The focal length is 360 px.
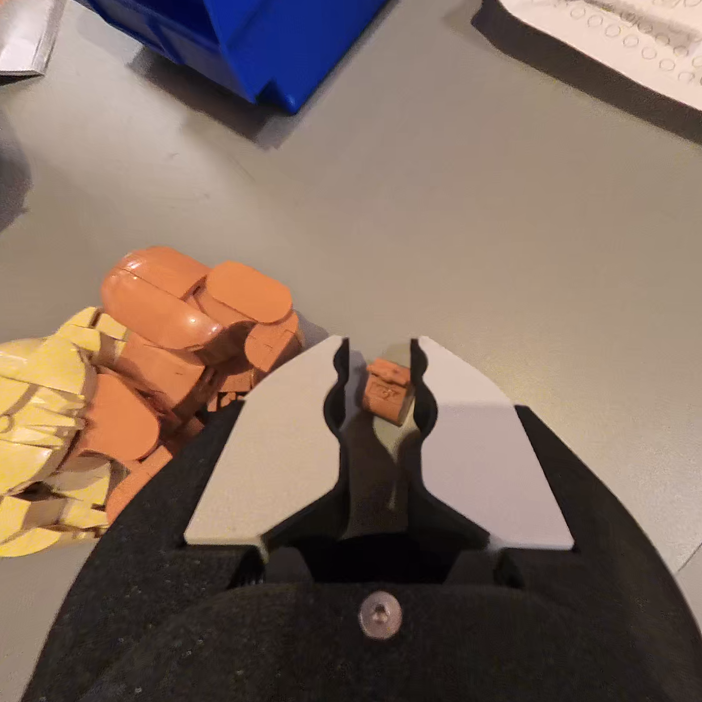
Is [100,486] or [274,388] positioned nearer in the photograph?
[274,388]

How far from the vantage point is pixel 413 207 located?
17.3 cm

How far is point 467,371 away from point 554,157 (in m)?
0.119

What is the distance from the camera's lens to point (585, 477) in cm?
7.0

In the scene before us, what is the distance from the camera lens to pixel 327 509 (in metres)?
0.070

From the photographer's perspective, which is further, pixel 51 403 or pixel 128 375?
pixel 128 375

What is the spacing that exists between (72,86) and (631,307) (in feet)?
1.256

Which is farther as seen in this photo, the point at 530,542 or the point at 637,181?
the point at 637,181

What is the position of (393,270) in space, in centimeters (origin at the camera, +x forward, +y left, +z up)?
(16.8, -2.1, 3.7)

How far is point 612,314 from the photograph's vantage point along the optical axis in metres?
0.133

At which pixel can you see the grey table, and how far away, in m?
[509,223], 0.155 m

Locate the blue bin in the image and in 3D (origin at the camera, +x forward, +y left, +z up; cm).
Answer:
(277, 5), at (16.6, 3.0, 15.0)

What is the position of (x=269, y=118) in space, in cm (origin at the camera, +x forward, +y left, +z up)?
(21.7, 4.4, 13.3)

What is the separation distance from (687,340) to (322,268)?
15.3 cm

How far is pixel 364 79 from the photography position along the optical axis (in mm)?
201

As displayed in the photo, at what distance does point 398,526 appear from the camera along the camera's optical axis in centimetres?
13.9

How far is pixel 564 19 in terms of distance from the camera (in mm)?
154

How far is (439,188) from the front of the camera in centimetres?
17.1

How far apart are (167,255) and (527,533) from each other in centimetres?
13.7
